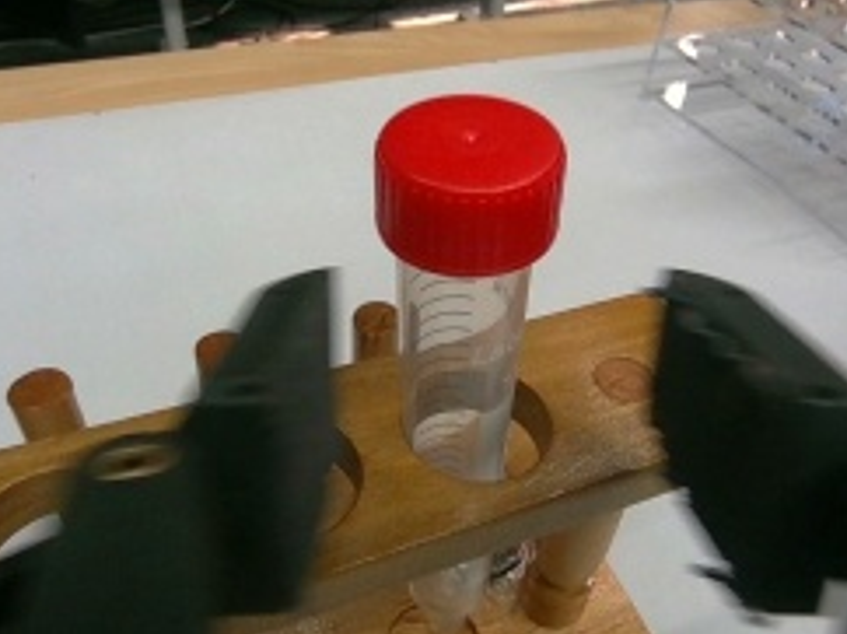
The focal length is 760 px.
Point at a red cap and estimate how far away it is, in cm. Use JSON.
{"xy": [470, 152], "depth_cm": 6.6}
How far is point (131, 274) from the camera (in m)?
0.26
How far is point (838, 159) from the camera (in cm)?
30.3
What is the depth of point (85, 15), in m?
1.86
